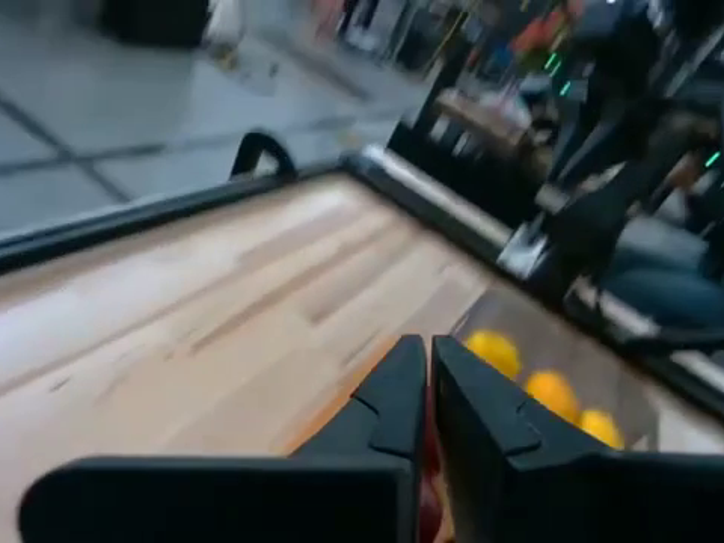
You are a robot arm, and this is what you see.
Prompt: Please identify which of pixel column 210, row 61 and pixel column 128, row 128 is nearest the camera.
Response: pixel column 128, row 128

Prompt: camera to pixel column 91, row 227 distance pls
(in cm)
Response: 44

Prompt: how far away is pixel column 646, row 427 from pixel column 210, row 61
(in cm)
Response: 385

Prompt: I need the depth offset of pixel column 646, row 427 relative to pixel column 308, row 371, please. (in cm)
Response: 14

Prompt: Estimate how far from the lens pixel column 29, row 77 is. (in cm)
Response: 242

